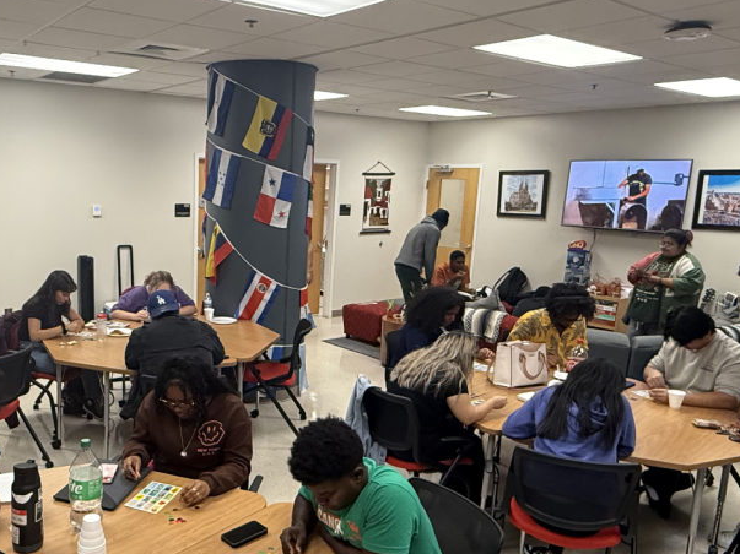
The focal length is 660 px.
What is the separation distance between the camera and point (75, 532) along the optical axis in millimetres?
2153

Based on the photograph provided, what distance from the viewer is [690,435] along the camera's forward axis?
3934 millimetres

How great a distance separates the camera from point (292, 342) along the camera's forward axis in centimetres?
594

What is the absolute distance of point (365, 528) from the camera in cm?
209

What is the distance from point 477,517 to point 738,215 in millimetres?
7226

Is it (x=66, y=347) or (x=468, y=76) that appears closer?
(x=66, y=347)

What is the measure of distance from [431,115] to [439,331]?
6.58m

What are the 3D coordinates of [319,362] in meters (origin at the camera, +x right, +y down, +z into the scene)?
(-0.64, 1.03, 7.90)

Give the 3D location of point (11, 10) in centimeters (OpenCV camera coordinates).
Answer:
(-226, -170, 390)

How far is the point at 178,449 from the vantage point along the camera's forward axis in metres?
2.91

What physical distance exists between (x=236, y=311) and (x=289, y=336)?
1.80 ft

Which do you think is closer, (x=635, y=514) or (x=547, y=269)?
(x=635, y=514)

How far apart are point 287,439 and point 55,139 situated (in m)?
4.57

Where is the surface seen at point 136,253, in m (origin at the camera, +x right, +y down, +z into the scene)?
(-2.99, -0.31, 8.07)

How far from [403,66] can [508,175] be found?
4793mm

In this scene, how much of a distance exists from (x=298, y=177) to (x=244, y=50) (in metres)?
1.17

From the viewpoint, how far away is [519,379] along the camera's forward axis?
4536 millimetres

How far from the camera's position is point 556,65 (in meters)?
6.11

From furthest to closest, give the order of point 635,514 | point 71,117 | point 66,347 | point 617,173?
point 617,173, point 71,117, point 66,347, point 635,514

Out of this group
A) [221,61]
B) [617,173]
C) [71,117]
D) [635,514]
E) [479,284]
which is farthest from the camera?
[479,284]

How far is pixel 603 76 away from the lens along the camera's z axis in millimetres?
6740

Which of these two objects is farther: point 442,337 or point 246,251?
point 246,251

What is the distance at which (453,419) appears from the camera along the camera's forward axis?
4.03 m
